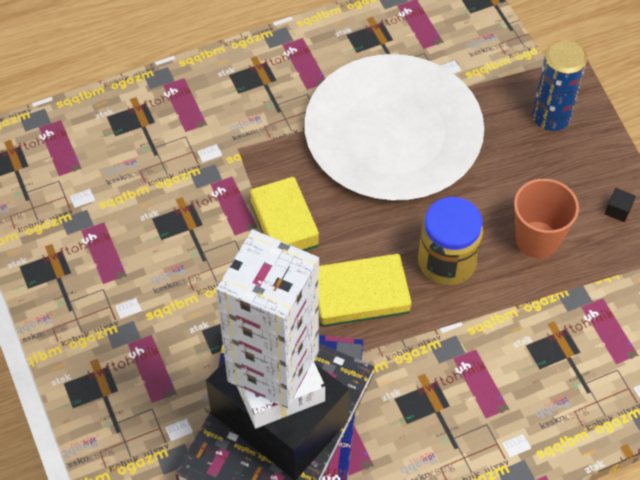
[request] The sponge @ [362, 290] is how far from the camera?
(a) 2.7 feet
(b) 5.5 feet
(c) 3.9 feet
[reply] (b)
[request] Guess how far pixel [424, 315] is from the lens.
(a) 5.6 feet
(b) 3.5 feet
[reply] (a)
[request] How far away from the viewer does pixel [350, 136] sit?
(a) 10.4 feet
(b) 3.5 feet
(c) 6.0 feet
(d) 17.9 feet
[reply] (c)
